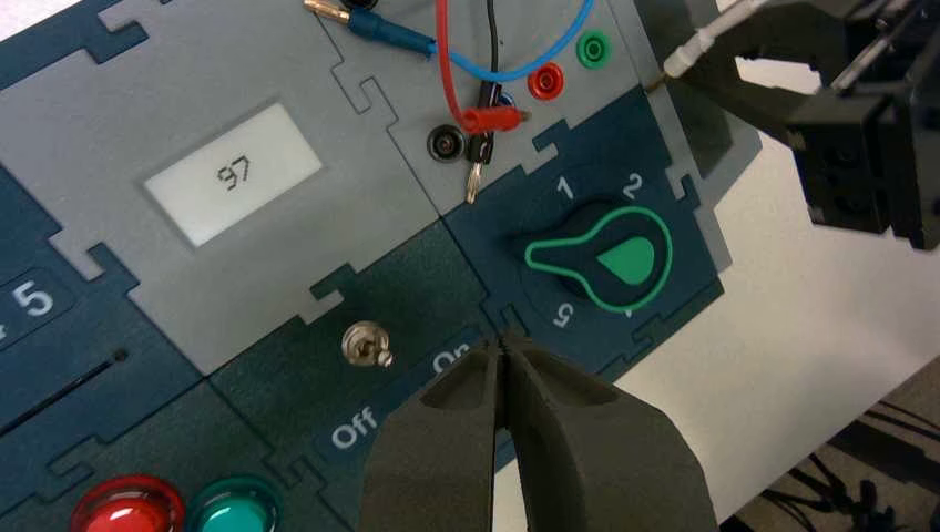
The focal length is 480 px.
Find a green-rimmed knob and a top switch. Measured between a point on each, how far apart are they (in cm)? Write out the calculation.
Green-rimmed knob: pixel (605, 257), depth ≈ 18.4 cm
Top switch: pixel (366, 345), depth ≈ 18.0 cm
Difference in the image plane ≈ 9.6 cm
Depth difference = 18.4 - 18.0 = 0.4 cm
Straight-line distance = √(difference in the image plane² + depth difference²) = √(9.6² + 0.4²) = 9.6 cm
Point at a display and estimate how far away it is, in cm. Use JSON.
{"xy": [233, 175], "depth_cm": 15.7}
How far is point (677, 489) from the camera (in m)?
0.070
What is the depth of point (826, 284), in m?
0.372
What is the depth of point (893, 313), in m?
0.412
